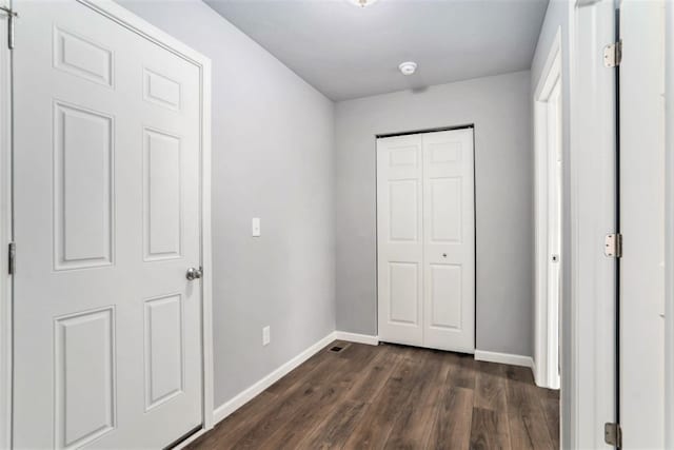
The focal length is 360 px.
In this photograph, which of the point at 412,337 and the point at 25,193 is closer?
the point at 25,193

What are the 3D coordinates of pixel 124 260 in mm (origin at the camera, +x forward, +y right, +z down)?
(1616, -953, 161)

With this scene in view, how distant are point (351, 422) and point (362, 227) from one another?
1.86 m

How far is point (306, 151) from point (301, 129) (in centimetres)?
20

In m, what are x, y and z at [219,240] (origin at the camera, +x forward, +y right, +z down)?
(2.15, -0.70, 0.09)

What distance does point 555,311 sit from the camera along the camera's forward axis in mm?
2523

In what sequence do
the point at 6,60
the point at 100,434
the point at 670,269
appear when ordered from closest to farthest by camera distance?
the point at 670,269
the point at 6,60
the point at 100,434

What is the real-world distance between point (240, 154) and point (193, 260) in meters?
0.77

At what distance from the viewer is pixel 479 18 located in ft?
7.20

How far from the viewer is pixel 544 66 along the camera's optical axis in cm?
211

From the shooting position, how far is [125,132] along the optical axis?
1614 mm

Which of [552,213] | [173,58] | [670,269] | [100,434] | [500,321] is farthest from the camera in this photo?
[500,321]

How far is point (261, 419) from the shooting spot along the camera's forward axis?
2143 millimetres

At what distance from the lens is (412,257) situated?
3.40 metres

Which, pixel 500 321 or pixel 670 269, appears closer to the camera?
pixel 670 269

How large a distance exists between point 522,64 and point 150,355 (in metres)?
3.21

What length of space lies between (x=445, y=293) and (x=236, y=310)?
1.90 m

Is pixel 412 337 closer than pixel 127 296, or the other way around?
pixel 127 296

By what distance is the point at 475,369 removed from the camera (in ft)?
9.46

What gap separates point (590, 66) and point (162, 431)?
98.4 inches

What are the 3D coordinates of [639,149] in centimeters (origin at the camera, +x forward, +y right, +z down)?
(126, 106, -26)

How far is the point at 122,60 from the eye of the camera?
63.2 inches

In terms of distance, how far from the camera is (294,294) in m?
2.97
